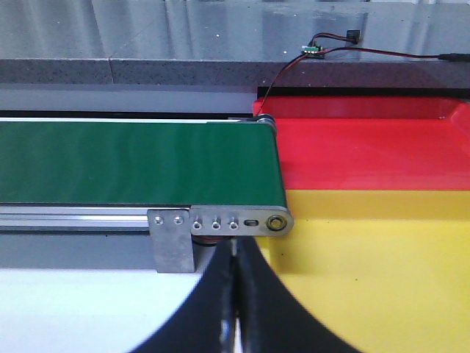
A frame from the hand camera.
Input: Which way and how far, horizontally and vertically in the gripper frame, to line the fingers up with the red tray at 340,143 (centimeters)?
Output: 14.6 centimeters to the right, 7.6 centimeters down.
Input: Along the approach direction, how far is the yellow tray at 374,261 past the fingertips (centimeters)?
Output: Roughly 17.8 centimeters.
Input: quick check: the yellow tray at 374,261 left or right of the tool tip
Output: Right.
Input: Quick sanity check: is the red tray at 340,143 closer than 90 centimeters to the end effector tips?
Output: Yes.
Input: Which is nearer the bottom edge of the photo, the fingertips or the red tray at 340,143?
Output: The fingertips.
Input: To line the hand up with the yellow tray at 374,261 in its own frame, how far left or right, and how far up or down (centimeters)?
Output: 12.2 centimeters to the right, 12.1 centimeters down.
